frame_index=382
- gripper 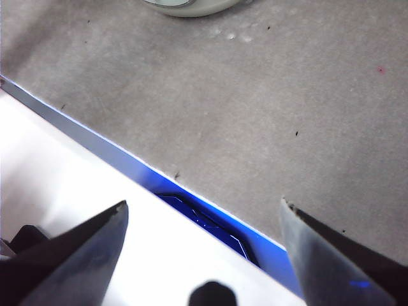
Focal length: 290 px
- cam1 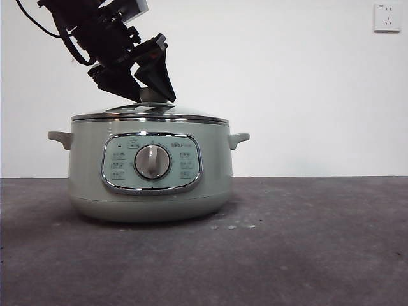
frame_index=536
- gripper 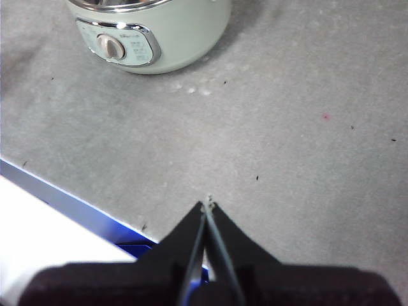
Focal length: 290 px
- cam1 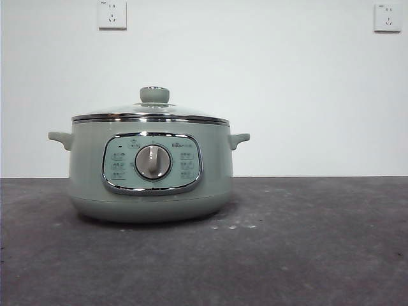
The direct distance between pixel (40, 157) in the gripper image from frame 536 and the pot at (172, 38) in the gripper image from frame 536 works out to 26.3 cm.
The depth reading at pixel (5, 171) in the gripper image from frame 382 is 41.3 cm.
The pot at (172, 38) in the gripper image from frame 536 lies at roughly 39.5 cm from the camera.
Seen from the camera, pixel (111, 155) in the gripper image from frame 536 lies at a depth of 42.0 cm.
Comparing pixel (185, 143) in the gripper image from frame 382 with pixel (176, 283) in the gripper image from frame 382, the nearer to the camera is pixel (176, 283) in the gripper image from frame 382.
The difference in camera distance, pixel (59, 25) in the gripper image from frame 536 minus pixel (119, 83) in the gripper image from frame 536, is 7.2 cm.
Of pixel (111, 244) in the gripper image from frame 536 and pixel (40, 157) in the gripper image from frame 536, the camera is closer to pixel (111, 244) in the gripper image from frame 536.
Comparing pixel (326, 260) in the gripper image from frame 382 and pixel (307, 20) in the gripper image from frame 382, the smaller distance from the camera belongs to pixel (326, 260) in the gripper image from frame 382.
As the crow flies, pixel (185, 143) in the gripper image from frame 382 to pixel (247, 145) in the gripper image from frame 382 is 8.2 cm.
